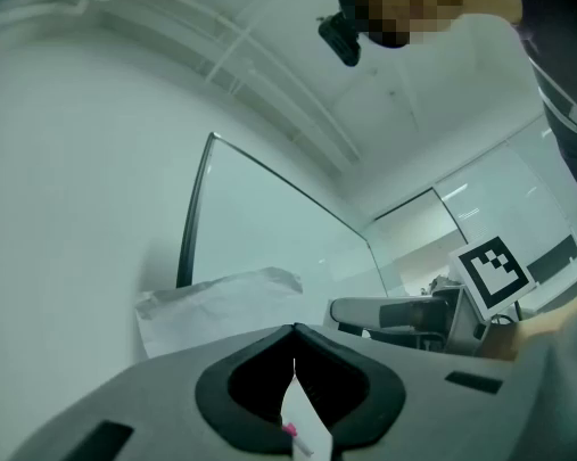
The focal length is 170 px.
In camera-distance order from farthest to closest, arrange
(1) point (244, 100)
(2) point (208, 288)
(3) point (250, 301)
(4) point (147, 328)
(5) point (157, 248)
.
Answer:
(1) point (244, 100) → (5) point (157, 248) → (3) point (250, 301) → (2) point (208, 288) → (4) point (147, 328)

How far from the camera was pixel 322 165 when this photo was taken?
9.359ft

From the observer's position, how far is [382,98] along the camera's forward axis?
6.642ft

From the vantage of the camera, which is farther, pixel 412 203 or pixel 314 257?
pixel 412 203

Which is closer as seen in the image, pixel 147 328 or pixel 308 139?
pixel 147 328

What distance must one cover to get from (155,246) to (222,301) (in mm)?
423

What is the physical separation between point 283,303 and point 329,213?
0.641 meters

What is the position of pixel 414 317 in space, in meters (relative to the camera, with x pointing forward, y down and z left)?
(0.120, 0.075, -0.111)

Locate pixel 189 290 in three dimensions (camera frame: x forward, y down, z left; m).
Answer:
(0.203, 0.080, 0.133)

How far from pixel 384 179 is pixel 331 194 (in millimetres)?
843

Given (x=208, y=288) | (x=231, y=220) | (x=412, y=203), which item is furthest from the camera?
(x=412, y=203)

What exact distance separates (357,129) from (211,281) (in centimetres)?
306.9

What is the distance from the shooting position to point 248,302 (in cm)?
26.9

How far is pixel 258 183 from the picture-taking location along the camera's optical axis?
1.640ft

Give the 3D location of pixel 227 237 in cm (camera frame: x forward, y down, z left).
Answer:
(31.8, 1.3, 11.8)

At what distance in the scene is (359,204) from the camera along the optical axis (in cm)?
255.1

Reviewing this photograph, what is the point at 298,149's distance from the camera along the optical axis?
2506mm

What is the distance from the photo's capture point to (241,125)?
4.864 ft

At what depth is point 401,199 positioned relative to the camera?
6.895 feet

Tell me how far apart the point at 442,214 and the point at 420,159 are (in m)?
0.843

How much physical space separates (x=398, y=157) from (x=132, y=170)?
9.903 feet

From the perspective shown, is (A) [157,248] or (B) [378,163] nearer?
(A) [157,248]

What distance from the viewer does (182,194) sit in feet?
2.193
